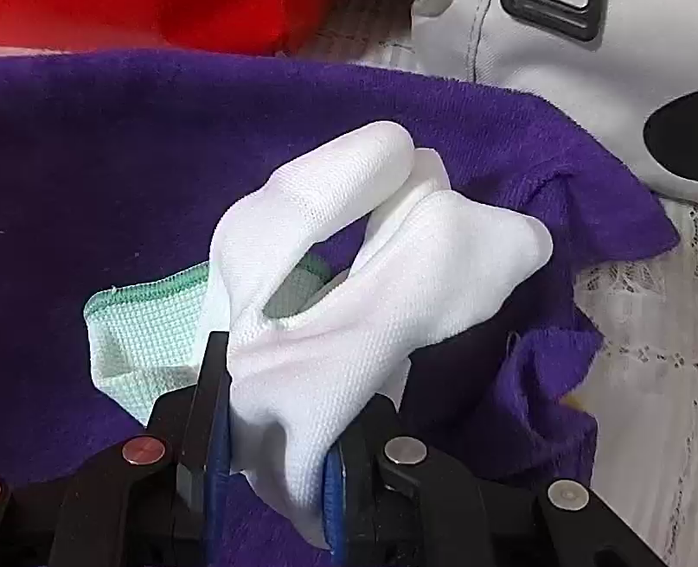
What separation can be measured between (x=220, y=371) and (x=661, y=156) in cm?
16.2

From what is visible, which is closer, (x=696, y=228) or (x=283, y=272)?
(x=283, y=272)

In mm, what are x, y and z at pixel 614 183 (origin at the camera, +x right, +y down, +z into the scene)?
(85, -29, 152)

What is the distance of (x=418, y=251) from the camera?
10.2cm

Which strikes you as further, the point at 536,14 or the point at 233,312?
the point at 536,14

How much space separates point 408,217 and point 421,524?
62mm

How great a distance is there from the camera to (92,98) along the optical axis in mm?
184

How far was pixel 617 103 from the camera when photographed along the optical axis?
6.04 inches

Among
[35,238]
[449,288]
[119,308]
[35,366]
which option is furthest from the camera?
[35,238]

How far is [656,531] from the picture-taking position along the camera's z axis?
0.466 feet

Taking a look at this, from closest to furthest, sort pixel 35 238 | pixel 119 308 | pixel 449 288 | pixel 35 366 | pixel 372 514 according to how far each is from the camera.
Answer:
pixel 372 514
pixel 449 288
pixel 119 308
pixel 35 366
pixel 35 238

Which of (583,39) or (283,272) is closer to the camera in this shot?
(283,272)

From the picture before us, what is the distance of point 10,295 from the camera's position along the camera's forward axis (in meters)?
0.17

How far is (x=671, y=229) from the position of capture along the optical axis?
167mm

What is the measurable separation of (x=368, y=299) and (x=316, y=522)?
45 millimetres

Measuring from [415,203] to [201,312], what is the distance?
0.196ft

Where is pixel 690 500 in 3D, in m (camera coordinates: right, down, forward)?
(0.119, 0.078, 0.145)

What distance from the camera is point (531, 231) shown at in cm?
11.2

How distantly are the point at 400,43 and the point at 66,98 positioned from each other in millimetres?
150

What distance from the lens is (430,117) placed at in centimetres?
16.8

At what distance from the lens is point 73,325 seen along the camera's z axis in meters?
0.17

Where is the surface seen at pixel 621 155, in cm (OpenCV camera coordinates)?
(9.9, -4.2, 16.9)
